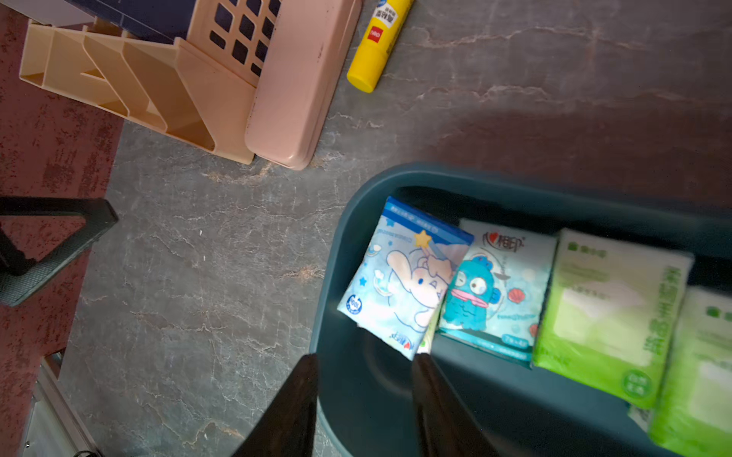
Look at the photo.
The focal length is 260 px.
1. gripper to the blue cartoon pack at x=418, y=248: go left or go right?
right
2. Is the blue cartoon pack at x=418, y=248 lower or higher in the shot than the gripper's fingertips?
higher
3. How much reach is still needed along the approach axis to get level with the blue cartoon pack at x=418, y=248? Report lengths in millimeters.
about 60 millimeters
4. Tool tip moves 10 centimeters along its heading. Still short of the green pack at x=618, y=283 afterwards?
no
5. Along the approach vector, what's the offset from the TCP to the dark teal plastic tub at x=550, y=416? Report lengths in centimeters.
about 3.1 centimeters
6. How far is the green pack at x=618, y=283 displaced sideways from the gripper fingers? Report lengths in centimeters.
right: 12.9 centimeters
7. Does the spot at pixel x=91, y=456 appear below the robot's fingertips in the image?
yes
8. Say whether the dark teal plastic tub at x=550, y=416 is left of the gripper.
no
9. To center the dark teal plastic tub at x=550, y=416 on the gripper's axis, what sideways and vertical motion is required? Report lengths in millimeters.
right: 117 millimeters, then down: 84 millimeters
